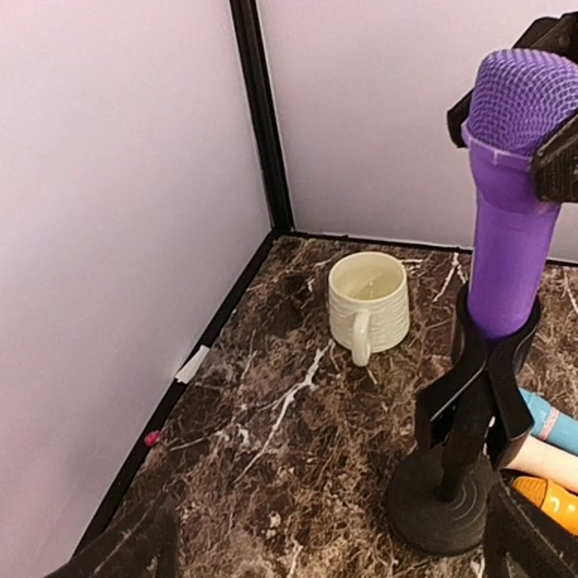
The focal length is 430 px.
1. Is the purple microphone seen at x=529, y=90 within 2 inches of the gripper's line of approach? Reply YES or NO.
NO
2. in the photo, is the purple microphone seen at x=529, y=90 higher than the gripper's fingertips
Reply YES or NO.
YES.
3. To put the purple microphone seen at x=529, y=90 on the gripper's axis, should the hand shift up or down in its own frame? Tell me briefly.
It's up.
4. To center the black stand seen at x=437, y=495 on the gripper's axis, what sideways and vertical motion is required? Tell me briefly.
The gripper should go 3.9 inches right and 8.7 inches down.
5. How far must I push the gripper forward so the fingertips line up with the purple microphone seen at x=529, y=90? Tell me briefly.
2.9 inches forward.
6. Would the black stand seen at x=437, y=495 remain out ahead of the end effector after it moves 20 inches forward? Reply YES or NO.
NO
